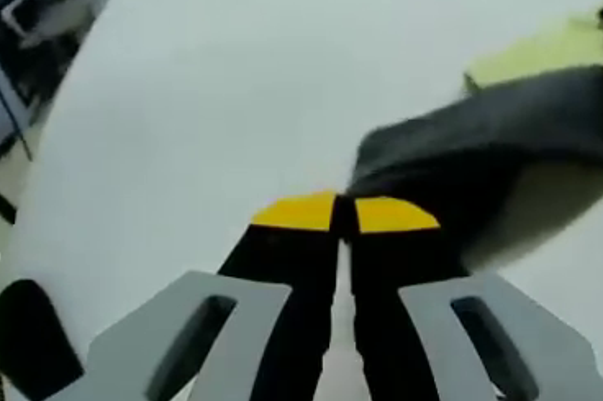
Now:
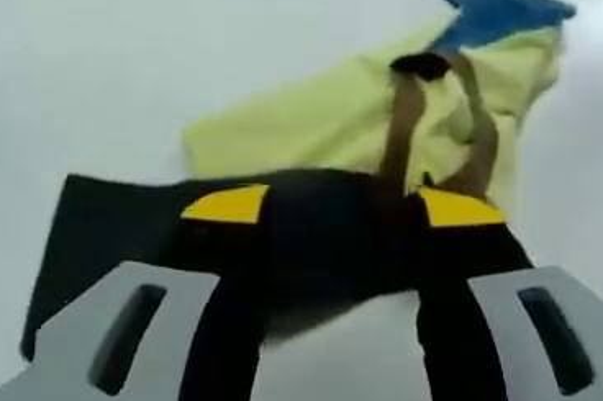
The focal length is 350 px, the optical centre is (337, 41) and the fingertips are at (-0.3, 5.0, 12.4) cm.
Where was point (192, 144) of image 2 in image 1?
[475, 74]
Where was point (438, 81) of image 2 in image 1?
out of view
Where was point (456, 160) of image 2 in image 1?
out of view
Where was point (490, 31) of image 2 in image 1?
out of view
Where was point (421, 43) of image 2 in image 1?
out of view
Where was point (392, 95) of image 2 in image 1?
out of view
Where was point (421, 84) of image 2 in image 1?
out of view
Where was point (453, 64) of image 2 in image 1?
out of view
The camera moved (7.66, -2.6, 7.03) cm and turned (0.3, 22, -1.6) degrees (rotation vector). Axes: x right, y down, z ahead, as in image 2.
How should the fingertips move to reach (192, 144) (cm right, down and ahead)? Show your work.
In image 1: (475, 74)
Lens distortion: too large to triangulate
Estimated depth ≈ 19.6 cm
Right of the camera ≈ -9.0 cm
Down from the camera ≈ 6.4 cm
From the fingertips = (right, down, depth) − fingertips = (-9.0, 6.4, 19.6) − (-0.3, 5.0, 12.4) = (-8.7, 1.4, 7.2) cm
Would the fingertips close on that exact spot? no
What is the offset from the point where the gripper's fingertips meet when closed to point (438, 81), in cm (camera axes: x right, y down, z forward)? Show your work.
In image 1: out of view, so can't triangulate
Estimated depth ≈ 23.7 cm
Right of the camera ≈ 7.0 cm
Down from the camera ≈ 2.8 cm
From the fingertips = (right, down, depth) − fingertips = (7.0, 2.8, 23.7) − (-0.3, 5.0, 12.4) = (7.3, -2.2, 11.3) cm
Would the fingertips close on that exact spot? no
